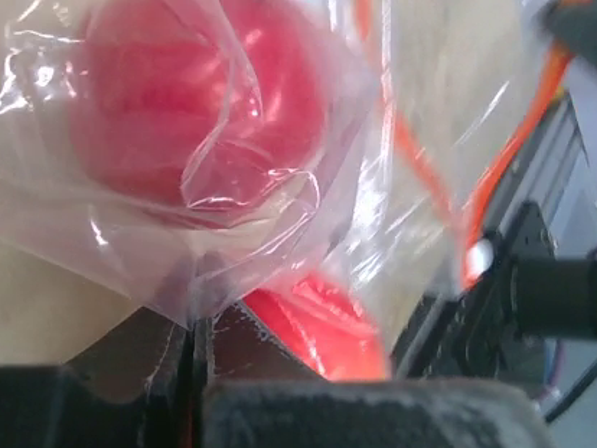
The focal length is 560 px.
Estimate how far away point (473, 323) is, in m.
0.40
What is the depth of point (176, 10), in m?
0.20
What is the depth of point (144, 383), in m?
0.07
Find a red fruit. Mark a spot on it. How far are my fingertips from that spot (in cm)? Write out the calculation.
Where the fingertips would meet: pixel (199, 266), depth ~ 14.8 cm
Red fruit: pixel (180, 59), depth ~ 19.0 cm
Ahead = object depth - fingertip depth = 19.0 - 14.8 = 4.2 cm
Right of the fingertips ~ -0.9 cm
Down from the fingertips ~ -6.3 cm
Total distance = sqrt(ahead**2 + right**2 + down**2) = sqrt(4.2**2 + (-0.9)**2 + (-6.3)**2) = 7.6 cm
